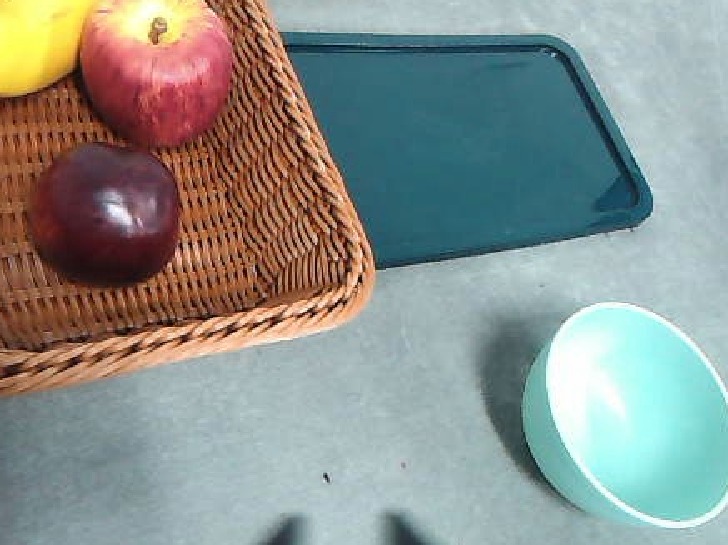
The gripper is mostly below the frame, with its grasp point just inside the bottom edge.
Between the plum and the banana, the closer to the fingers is the plum.
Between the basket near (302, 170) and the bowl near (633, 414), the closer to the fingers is the basket.
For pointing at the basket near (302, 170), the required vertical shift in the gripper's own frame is up.
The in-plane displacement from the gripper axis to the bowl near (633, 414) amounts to 17.2 cm to the right and 12.3 cm down.
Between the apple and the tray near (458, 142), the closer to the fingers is the apple.
